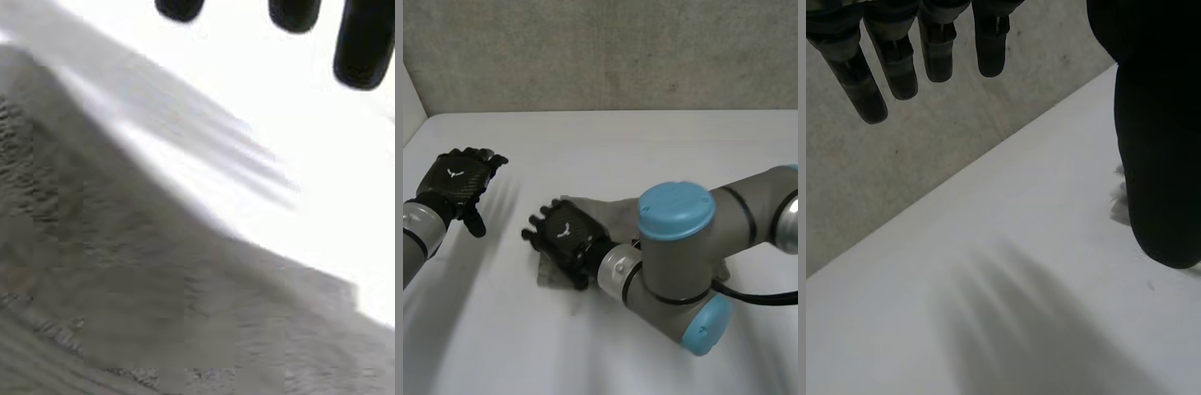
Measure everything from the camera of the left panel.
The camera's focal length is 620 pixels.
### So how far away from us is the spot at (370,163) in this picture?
Close to 23.4 in.

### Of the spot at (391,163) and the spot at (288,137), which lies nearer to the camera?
That's the spot at (288,137).

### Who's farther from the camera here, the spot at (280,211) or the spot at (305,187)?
Looks like the spot at (305,187).

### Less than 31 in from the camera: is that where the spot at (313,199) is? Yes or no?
Yes.

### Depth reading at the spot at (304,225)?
Roughly 15.0 in.

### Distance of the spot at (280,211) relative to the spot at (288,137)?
It comes to 4.9 in.

